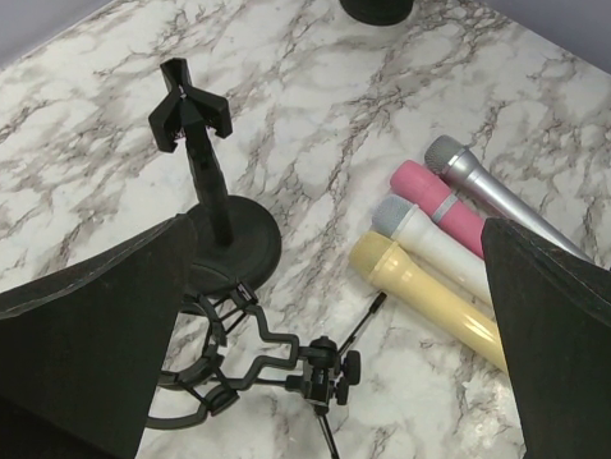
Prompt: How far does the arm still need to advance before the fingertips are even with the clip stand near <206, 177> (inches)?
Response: about 6.1in

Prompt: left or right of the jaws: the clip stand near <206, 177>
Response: left

